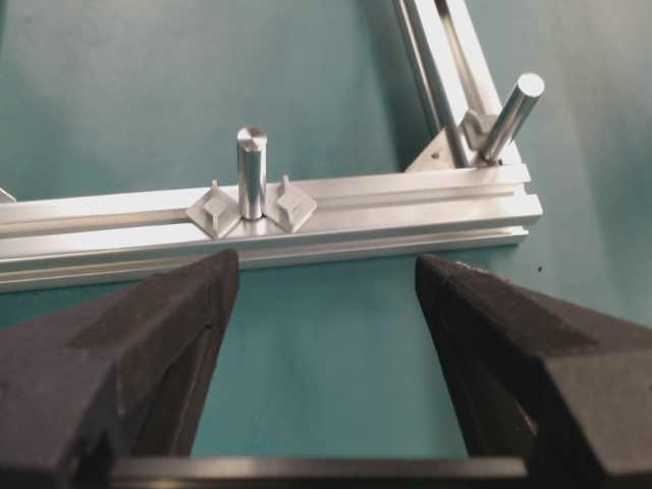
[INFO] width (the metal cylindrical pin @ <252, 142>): 1 cm
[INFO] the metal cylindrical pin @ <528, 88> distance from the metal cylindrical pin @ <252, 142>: 12 cm
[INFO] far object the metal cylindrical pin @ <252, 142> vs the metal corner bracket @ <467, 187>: The metal corner bracket
